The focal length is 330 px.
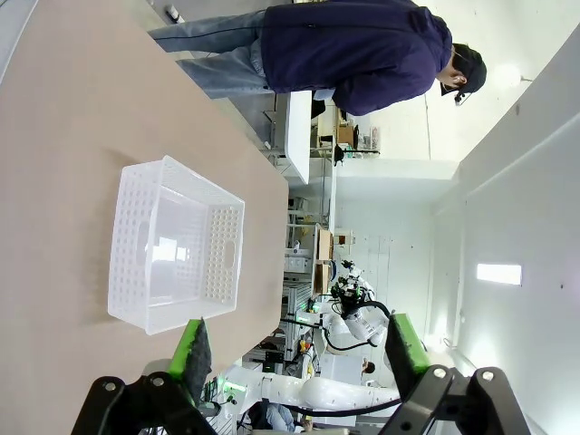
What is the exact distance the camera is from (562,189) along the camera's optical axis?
1638mm

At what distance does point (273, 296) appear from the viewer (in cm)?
116.7

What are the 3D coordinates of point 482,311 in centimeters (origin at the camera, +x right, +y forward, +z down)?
(201.7, 294.4, 93.0)

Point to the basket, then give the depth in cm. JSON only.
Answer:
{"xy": [172, 244], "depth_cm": 51.6}

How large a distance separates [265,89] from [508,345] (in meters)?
2.758

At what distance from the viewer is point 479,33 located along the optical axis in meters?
3.626

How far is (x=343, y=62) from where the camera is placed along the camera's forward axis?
1.031 meters

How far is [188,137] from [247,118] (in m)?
2.737

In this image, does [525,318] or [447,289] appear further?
[447,289]

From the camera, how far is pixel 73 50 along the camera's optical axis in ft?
0.886

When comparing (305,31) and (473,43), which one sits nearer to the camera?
(305,31)

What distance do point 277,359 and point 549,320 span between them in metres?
2.114

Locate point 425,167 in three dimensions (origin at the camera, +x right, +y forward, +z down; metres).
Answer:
(1.696, 3.833, -0.688)

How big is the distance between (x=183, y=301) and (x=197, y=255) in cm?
9.4

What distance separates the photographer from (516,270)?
2.300 metres

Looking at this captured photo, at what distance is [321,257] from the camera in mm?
2440

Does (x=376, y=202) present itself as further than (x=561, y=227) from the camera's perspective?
Yes

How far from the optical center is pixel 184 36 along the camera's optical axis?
3.857 feet
